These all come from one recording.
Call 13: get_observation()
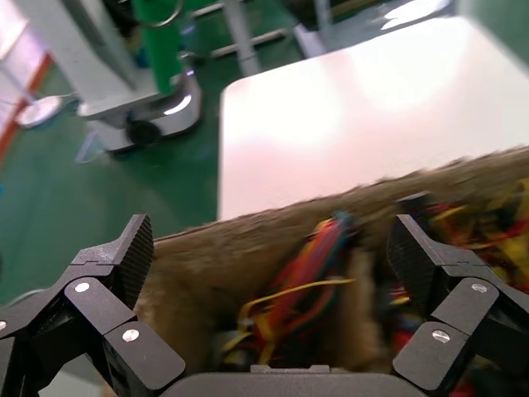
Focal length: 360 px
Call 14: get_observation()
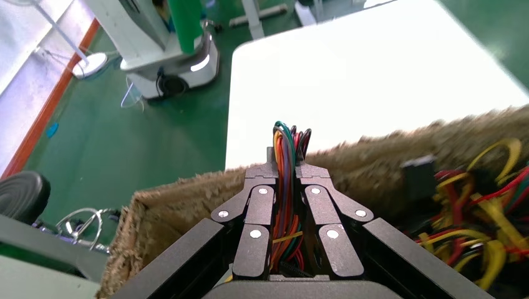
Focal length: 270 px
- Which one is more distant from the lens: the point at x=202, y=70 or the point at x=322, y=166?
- The point at x=202, y=70.
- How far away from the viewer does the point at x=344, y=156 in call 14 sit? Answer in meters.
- 0.19 metres.
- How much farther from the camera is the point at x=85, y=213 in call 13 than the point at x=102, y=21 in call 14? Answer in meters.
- 0.27 metres.
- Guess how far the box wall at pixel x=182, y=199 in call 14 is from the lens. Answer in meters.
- 0.21 metres.
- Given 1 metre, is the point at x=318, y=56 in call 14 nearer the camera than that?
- Yes.
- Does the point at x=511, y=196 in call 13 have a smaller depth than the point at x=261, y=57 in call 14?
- Yes.
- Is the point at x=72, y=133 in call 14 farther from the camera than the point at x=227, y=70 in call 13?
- No.
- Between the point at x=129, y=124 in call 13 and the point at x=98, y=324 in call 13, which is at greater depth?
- The point at x=129, y=124 in call 13.
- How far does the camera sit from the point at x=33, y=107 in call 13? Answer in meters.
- 2.72 metres.
